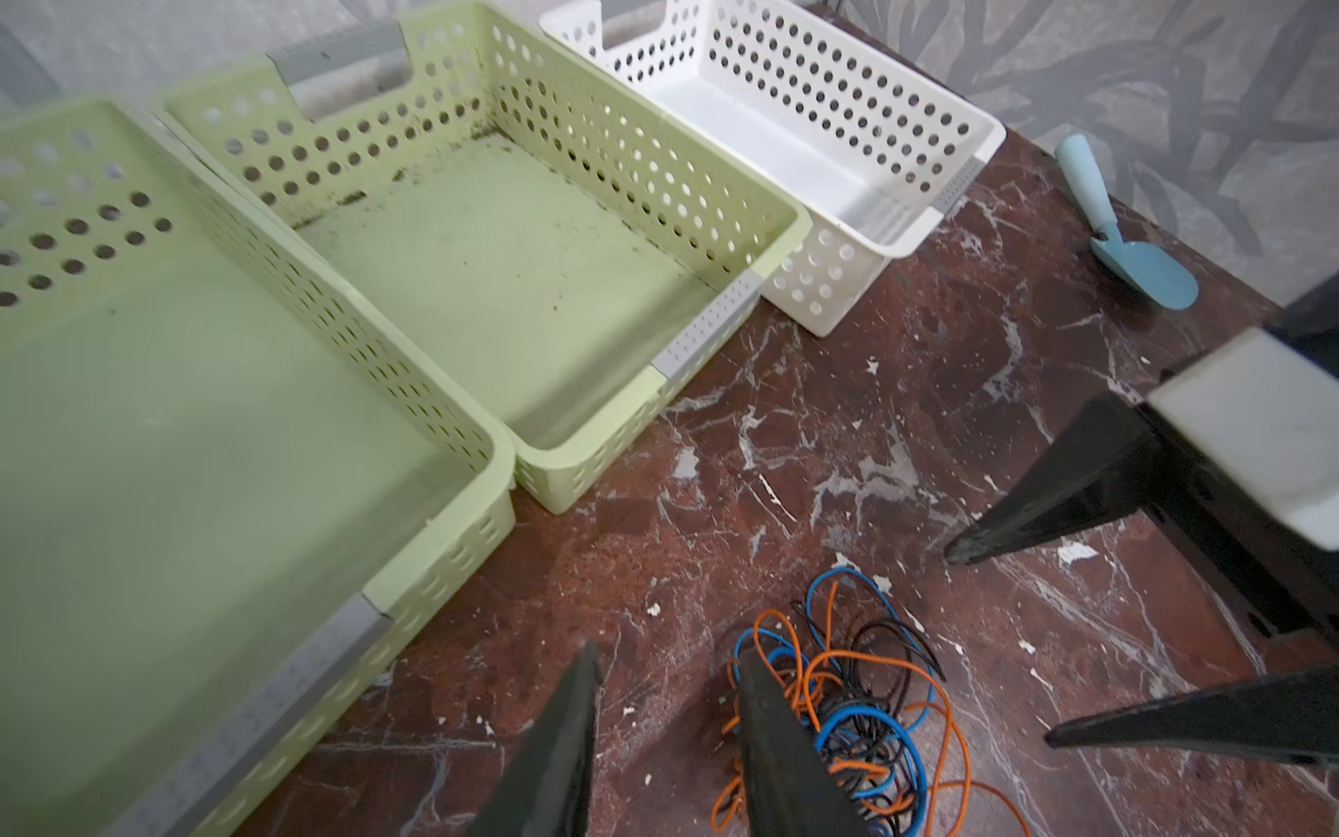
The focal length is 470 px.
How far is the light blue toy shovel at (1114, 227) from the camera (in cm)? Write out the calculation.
Real size ~ 19.3 cm
Edges: (1056, 152), (1178, 309)
Size in pixels = sqrt((1178 - 1056)**2 + (309 - 152)**2) = 199 px
Depth = focal length * real size / size in pixels = 470 * 19.3 / 199 = 45.6 cm
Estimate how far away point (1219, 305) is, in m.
0.429
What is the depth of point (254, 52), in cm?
33.9
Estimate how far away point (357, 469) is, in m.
0.242
